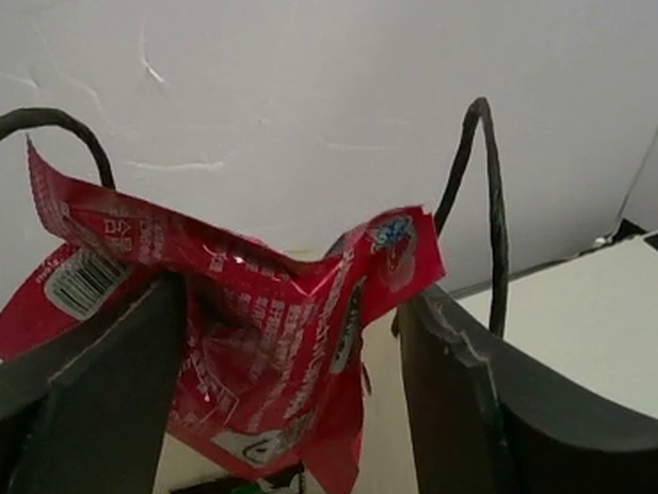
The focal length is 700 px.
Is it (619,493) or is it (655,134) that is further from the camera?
(655,134)

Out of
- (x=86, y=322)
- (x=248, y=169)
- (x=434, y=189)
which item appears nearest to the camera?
(x=86, y=322)

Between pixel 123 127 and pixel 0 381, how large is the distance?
0.306 m

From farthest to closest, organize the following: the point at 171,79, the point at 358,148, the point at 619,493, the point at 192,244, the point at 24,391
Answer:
the point at 358,148 → the point at 171,79 → the point at 192,244 → the point at 24,391 → the point at 619,493

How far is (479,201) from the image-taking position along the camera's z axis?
57.5cm

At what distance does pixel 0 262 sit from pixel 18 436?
1.143 ft

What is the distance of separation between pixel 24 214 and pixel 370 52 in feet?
0.734

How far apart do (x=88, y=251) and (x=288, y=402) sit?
0.053 m

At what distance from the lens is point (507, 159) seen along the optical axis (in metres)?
0.560

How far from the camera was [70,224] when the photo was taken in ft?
0.453

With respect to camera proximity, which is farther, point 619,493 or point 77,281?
point 77,281

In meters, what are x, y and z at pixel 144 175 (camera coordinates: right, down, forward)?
(-0.106, -0.042, 0.398)

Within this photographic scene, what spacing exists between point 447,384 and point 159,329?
0.184ft

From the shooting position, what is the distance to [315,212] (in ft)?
1.595

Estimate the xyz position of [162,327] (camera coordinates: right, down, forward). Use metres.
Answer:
(-0.031, 0.015, 0.132)

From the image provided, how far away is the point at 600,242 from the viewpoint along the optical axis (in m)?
0.720

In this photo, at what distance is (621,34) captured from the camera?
540 millimetres

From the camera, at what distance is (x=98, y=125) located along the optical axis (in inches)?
14.34

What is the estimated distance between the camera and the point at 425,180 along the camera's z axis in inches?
20.63

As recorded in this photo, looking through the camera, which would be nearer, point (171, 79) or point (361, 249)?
point (361, 249)

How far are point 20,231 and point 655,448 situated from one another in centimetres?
38.6

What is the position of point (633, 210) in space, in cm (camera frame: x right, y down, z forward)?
(31.0, -3.8, 70.9)

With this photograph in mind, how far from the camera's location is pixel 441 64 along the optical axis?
0.462 meters
